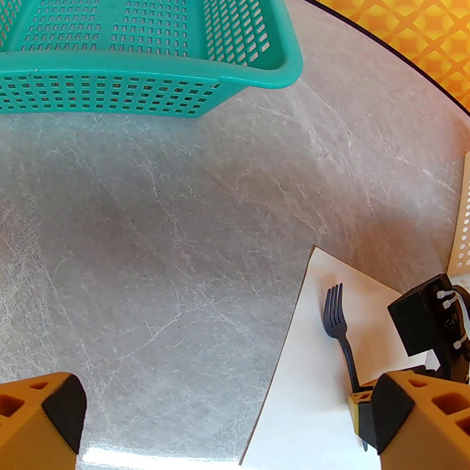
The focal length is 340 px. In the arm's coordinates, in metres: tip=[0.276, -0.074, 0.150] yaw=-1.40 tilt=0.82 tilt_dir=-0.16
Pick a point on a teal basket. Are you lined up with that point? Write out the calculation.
Teal basket: at (165, 35)
Spot straight below the gripper: (136, 345)
Offset right in the image ≈ 0.005 m
Offset up in the image ≈ 0.282 m
Image right, in the arm's axes = (cos(yaw), sin(yaw)) = (cos(-1.40), sin(-1.40)) = (0.170, -0.985)
Image up, in the arm's axes = (-sin(yaw), cos(yaw)) = (0.985, 0.170)
Move = offset right × image right + offset up × image up = 0.005 × (0.170, -0.985) + 0.282 × (0.985, 0.170) = (0.279, 0.043) m
Goal = tip + move = (0.276, -0.074) + (0.279, 0.043) = (0.555, -0.031) m
Length of the move = √(0.279² + 0.043²) = 0.282 m
Lined up (within 0.02 m)? 0.282 ≥ 0.02, so no
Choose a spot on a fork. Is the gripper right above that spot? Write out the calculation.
Fork: at (334, 322)
Spot straight below the gripper: (136, 345)
Offset right in the image ≈ 0.164 m
Offset up in the image ≈ 0.011 m
Image right, in the arm's axes = (cos(yaw), sin(yaw)) = (cos(-1.40), sin(-1.40)) = (0.170, -0.985)
Image up, in the arm's axes = (-sin(yaw), cos(yaw)) = (0.985, 0.170)
Move = offset right × image right + offset up × image up = 0.164 × (0.170, -0.985) + 0.011 × (0.985, 0.170) = (0.039, -0.160) m
Goal = tip + move = (0.276, -0.074) + (0.039, -0.160) = (0.315, -0.234) m
Length of the move = √(0.039² + (-0.160)²) = 0.165 m
Lined up (within 0.02 m)? 0.165 ≥ 0.02, so no
